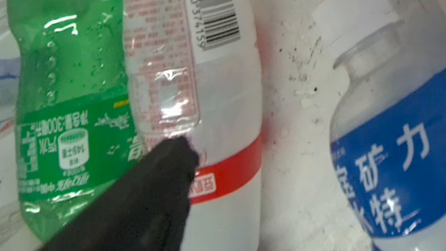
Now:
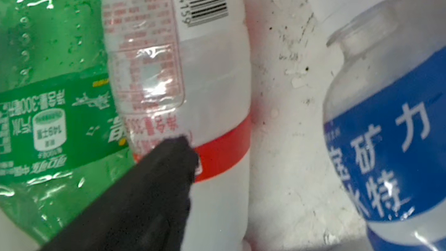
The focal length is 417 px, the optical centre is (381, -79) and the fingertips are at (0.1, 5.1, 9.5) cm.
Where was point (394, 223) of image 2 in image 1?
[396, 239]
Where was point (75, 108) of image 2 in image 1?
[97, 128]
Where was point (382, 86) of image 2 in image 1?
[385, 106]
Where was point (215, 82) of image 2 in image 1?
[228, 103]
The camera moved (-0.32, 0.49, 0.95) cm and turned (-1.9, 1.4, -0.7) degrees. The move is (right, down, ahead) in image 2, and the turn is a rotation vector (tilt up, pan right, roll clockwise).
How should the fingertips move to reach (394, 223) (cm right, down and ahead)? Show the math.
Same point in image 1: (396, 239)
Lens distortion: small
Corrected for the turn = (396, 239) rotated by (1.9, -1.4, 0.7) degrees = (382, 218)
Disparity in x = 382 − 394 = -12 px
Pixels from centre = 382 − 381 = 1 px
Depth = (focal length × move right − pixels from centre × move ahead) ÷ disparity = (417 × (-0.32) − 1 × 0.95) ÷ (-12) = (-133.44 − 0.95) ÷ (-12) = -134.39 ÷ (-12) = 11.2 cm
Right of the camera ≈ 0.4 cm
Down from the camera ≈ 7.6 cm
Offset = (right, down, depth) − fingertips = (0.4, 7.6, 11.2) − (0.1, 5.1, 9.5) = (0.3, 2.5, 1.7) cm
Between the fingers? no
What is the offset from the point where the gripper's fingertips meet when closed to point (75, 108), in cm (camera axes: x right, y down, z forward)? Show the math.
Same point in image 1: (97, 128)
Lens distortion: small
Corrected for the turn = (97, 128) rotated by (1.9, -1.4, 0.7) degrees = (84, 111)
Disparity in x = 84 − 75 = 9 px, too small to triangulate
Depth by eye ≈ 17.1 cm
Right of the camera ≈ -12.6 cm
Down from the camera ≈ 7.2 cm
Offset = (right, down, depth) − fingertips = (-12.6, 7.2, 17.1) − (0.1, 5.1, 9.5) = (-12.7, 2.1, 7.6) cm
Between the fingers? no
